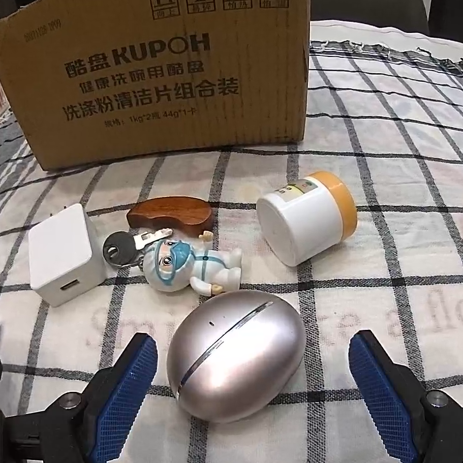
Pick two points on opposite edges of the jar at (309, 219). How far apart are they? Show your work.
Physical span: about 3.8 cm
Edges: (291, 182), (325, 250)
Apparent span = sqrt((325 - 291)^2 + (250 - 182)^2) = 76 px
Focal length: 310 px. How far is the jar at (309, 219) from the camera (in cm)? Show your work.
Depth = focal length * physical span / apparent span = 310 * 3.8 / 76 = 15.5 cm
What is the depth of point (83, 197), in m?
0.215
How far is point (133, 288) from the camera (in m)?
0.167
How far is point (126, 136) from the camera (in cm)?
21.4
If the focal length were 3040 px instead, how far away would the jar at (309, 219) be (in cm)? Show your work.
Depth = focal length * physical span / apparent span = 3040 * 3.8 / 76 = 152.0 cm
